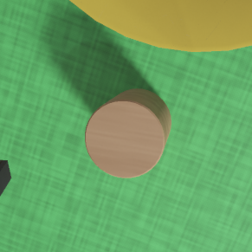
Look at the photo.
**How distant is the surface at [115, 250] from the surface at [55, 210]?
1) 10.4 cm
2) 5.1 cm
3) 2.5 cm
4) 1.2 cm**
2

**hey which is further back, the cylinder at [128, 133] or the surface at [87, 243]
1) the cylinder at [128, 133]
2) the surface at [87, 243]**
2

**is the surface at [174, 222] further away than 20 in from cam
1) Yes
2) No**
2

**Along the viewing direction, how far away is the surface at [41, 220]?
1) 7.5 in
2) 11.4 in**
2

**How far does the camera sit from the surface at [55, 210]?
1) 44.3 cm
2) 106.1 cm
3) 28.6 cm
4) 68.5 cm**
3

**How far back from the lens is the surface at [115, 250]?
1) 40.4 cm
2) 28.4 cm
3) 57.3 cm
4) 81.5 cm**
2

